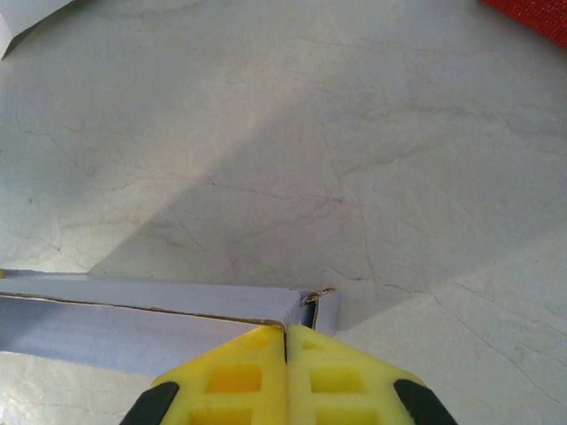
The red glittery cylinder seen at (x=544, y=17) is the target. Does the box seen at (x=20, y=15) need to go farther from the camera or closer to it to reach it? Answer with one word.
closer
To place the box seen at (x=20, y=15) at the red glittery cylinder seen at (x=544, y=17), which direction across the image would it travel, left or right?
right
